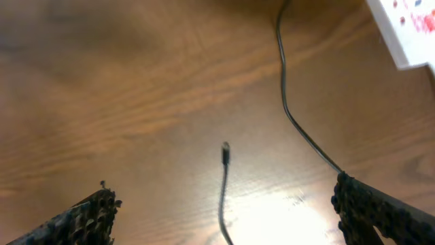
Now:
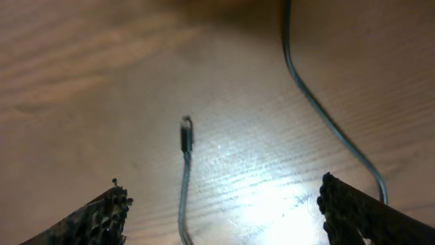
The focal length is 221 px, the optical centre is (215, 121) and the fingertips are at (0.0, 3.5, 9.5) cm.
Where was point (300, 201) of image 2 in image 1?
[299, 199]
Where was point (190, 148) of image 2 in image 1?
[227, 162]
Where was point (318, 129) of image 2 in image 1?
[307, 150]
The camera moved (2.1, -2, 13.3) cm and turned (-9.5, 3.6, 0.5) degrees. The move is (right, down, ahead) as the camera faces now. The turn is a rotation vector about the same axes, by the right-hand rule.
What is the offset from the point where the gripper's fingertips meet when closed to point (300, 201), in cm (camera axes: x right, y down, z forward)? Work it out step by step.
Match in image 1: (299, 199)
Lens distortion: small
With the camera's turn undone = (299, 199) rotated by (9.5, -3.6, -0.5) degrees = (281, 158)
Shift in y = 158 - 201 = -43 px
Pixels from centre = 158 - 121 = 37 px
Depth = (focal length * move down - pixels from centre * move ahead) / shift = (221 * (-2) - 37 * 13.3) / (-43) = (-442 - 492.1) / (-43) = -934.1 / (-43) = 21.7 cm
Right of the camera = (x - centre x) * depth / focal length = (300 - 215) * 21.7 / 221 = 8.3 cm
Down from the camera = (y - centre y) * depth / focal length = (201 - 121) * 21.7 / 221 = 7.9 cm
Offset = (right, down, depth) - fingertips = (8.3, 7.9, 21.7) - (0.0, 3.5, 9.5) = (8.3, 4.4, 12.2) cm
Is that point where the fingertips would close? no
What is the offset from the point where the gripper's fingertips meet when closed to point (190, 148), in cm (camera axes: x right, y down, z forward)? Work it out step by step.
Match in image 1: (227, 162)
Lens distortion: small
With the camera's turn undone = (227, 162) rotated by (9.5, -3.6, -0.5) degrees = (213, 125)
Shift in x = 213 - 190 = 23 px
Pixels from centre = 213 - 215 = -2 px
Depth = (focal length * move right - pixels from centre * move ahead) / shift = (221 * 2.1 - (-2) * 13.3) / 23 = (464.1 - (-26.6)) / 23 = 490.7 / 23 = 21.3 cm
Right of the camera = (x - centre x) * depth / focal length = (190 - 215) * 21.3 / 221 = -2.4 cm
Down from the camera = (y - centre y) * depth / focal length = (148 - 121) * 21.3 / 221 = 2.6 cm
Offset = (right, down, depth) - fingertips = (-2.4, 2.6, 21.3) - (0.0, 3.5, 9.5) = (-2.4, -0.9, 11.8) cm
Is that point where the fingertips would close? no
